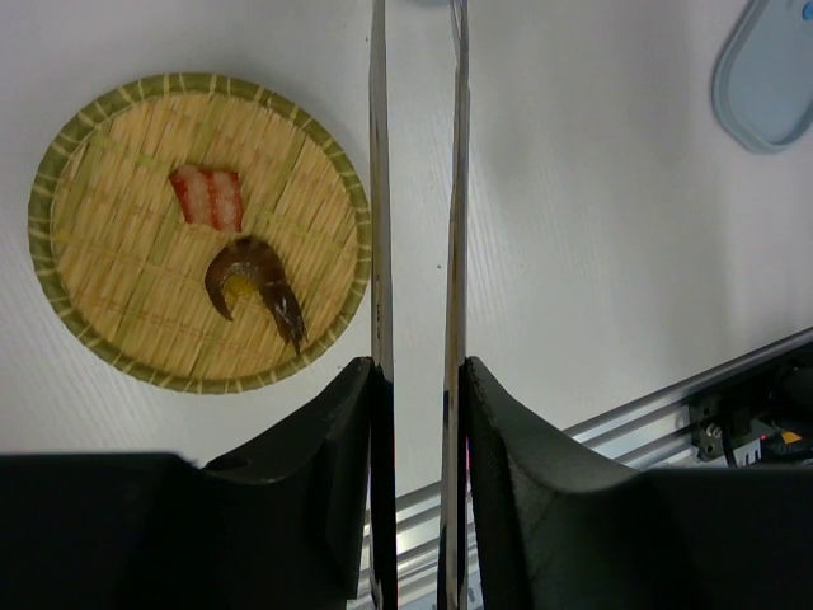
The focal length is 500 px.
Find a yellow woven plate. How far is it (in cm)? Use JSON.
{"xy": [120, 261], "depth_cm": 27.2}
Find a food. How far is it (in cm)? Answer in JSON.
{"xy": [207, 193], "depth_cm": 27.0}
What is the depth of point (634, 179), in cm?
35.9
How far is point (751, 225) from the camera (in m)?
0.399
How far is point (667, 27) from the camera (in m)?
0.334
